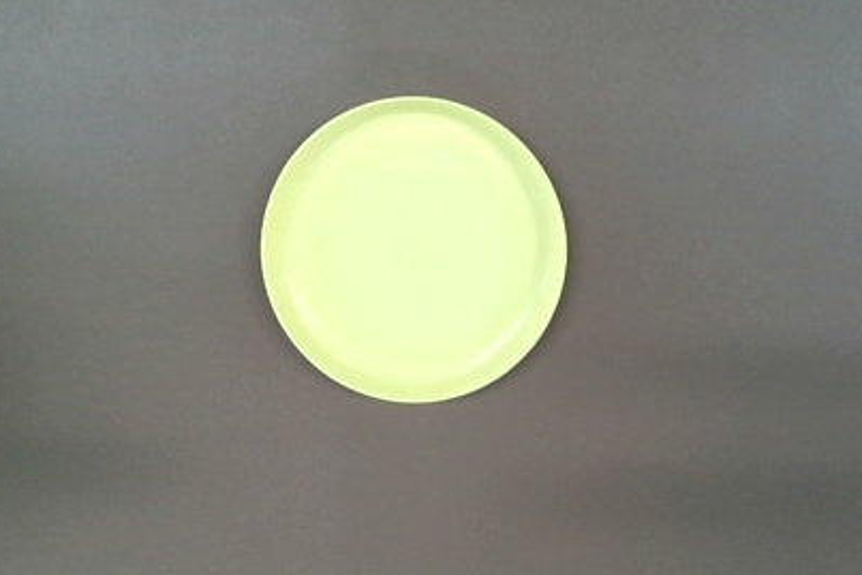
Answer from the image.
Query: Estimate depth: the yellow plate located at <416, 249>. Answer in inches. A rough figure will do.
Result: 20
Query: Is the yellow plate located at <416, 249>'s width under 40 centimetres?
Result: Yes.
